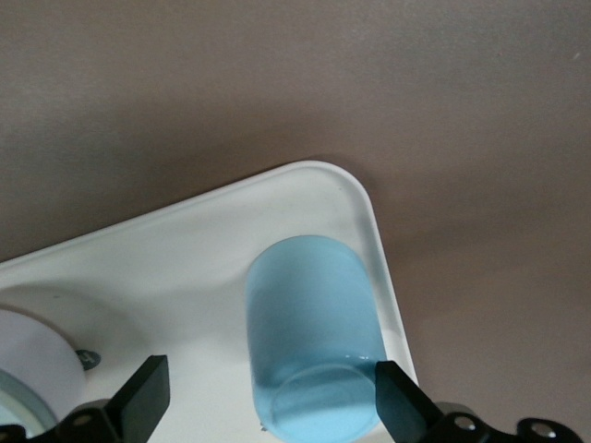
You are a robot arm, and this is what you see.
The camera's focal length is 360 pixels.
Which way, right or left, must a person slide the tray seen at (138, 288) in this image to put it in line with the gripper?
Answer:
right
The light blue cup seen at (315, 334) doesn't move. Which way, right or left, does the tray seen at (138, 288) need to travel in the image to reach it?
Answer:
right
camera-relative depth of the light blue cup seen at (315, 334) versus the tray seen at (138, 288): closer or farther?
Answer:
closer
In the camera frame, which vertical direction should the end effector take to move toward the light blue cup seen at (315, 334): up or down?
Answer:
up
